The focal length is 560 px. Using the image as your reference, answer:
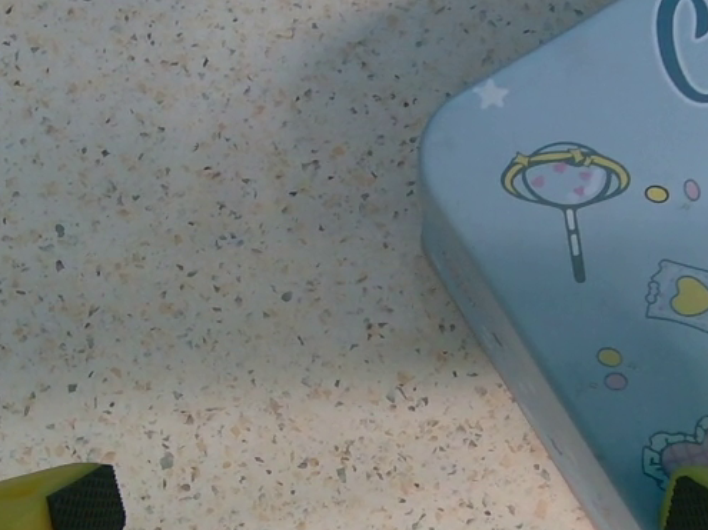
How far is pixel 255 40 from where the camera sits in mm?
195

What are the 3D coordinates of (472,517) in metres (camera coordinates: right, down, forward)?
(0.035, 0.075, 0.160)

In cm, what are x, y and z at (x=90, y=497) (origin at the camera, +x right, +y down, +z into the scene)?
(-4.1, 3.7, 8.7)

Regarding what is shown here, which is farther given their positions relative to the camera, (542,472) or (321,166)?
(321,166)

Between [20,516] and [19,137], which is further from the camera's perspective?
[19,137]

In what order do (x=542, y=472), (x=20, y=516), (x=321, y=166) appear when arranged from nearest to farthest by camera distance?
(x=20, y=516) → (x=542, y=472) → (x=321, y=166)

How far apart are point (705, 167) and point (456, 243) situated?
1.83 inches

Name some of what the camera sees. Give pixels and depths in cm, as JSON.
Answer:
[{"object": "tin", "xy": [638, 235], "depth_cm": 9.6}]

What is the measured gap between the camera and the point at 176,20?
0.653 feet

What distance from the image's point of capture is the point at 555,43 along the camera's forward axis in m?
0.104

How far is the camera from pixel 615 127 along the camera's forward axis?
10.0 centimetres

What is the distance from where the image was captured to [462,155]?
10.2 centimetres

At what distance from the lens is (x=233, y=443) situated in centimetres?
17.1

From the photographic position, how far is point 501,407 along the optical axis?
0.165 m

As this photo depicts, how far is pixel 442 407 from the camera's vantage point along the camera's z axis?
166 millimetres

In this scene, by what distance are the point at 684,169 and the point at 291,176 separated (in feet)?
0.389

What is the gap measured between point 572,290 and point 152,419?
13.6 centimetres

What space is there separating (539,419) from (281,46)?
145 mm
